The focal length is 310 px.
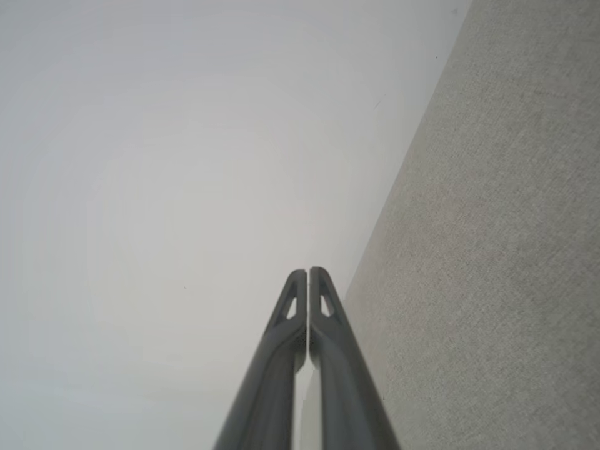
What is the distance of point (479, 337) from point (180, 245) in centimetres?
55.8

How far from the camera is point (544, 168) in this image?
0.563ft

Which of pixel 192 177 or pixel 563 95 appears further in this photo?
pixel 192 177

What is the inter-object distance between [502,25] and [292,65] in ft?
1.071

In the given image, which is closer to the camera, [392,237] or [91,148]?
[392,237]

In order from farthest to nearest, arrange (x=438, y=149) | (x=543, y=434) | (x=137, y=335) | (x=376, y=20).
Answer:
(x=137, y=335), (x=376, y=20), (x=438, y=149), (x=543, y=434)

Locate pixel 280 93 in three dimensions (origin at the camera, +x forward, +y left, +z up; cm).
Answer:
(51.1, 3.3, 21.9)

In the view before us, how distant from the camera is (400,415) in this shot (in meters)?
0.266

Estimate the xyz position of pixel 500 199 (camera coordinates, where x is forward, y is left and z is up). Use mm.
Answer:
(200, -132, 17)

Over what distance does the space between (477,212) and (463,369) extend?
109 mm

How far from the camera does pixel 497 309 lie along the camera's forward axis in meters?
0.187

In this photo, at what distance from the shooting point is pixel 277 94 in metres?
0.511

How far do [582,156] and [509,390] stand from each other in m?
0.131

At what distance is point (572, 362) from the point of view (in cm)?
13.9

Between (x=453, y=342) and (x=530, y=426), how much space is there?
69 mm

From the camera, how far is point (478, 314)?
0.657 ft

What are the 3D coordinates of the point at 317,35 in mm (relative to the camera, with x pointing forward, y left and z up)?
(479, -27, 297)

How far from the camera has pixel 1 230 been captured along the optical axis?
0.575 meters

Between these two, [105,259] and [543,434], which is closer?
[543,434]

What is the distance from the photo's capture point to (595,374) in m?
0.129

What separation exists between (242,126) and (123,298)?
453mm

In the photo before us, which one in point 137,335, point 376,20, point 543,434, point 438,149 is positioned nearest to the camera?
point 543,434

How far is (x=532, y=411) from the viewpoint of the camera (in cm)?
15.3
